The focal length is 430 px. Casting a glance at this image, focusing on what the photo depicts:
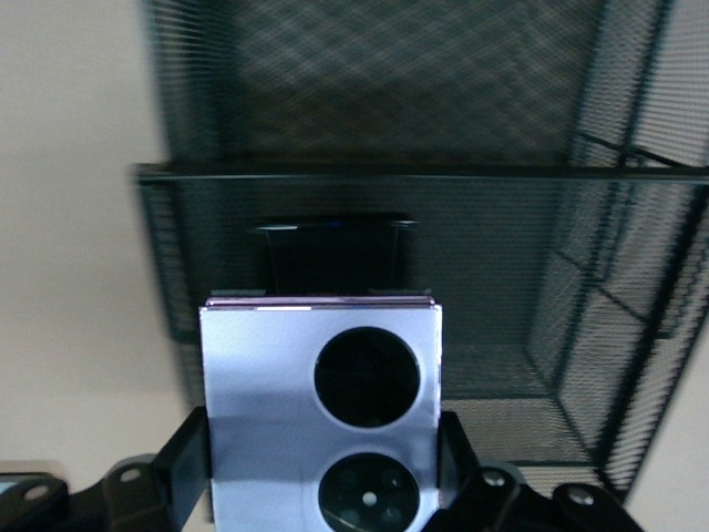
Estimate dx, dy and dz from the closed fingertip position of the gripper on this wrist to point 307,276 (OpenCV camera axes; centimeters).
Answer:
(-1.3, -5.6, 3.8)

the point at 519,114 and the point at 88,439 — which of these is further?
the point at 88,439

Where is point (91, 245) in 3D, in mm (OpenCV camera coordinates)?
(-206, -17, 329)

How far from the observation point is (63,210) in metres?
0.316

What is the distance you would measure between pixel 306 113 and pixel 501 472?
25.6 cm

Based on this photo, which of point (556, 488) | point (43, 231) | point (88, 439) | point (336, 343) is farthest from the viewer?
point (88, 439)

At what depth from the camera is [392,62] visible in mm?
285

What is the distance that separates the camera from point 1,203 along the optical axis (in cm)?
31.1

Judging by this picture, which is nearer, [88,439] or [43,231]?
[43,231]

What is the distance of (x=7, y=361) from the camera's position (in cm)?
37.0

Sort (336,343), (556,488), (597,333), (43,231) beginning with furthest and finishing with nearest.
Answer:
(43,231) → (597,333) → (336,343) → (556,488)

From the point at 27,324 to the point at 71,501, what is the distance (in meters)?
0.323

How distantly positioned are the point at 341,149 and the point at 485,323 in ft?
0.632

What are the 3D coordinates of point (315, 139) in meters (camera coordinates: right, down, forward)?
(-0.030, -0.091, 0.303)

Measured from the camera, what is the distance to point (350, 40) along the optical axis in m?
0.278

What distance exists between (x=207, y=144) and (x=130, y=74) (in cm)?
9.3

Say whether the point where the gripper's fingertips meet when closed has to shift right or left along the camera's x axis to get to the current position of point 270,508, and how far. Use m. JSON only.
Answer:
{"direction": "left", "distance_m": 0.018}

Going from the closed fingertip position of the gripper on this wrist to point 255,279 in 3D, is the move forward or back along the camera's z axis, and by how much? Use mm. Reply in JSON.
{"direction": "forward", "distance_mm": 46}

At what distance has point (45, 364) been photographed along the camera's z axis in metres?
0.373

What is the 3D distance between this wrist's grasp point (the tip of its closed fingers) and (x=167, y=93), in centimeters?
14.8

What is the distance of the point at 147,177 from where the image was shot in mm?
157

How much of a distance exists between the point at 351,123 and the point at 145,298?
8.58 inches

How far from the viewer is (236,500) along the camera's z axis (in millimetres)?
143

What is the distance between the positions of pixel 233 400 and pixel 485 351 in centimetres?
29.2

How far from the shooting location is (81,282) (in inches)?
13.44

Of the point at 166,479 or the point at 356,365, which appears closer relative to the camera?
the point at 166,479

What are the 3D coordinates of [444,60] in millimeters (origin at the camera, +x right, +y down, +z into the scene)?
(59, -139, 285)
